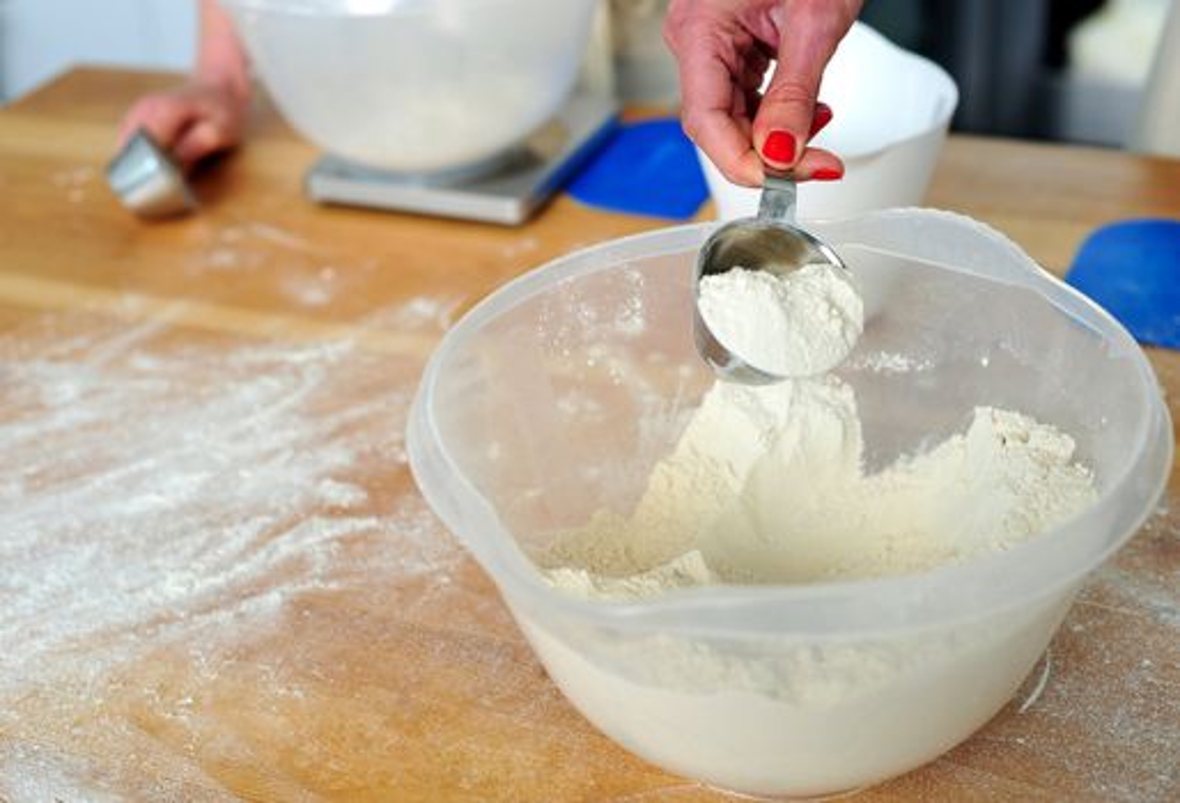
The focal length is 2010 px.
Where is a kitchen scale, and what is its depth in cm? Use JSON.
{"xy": [483, 180], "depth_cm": 123.0}
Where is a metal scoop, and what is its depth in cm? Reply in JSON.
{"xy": [756, 255], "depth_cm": 90.9}
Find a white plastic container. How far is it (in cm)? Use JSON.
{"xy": [866, 131], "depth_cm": 110.1}
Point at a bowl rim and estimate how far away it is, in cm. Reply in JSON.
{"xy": [786, 602], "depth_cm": 72.7}
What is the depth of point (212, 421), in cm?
106.0
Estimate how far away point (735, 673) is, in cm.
75.1
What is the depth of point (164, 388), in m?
1.091
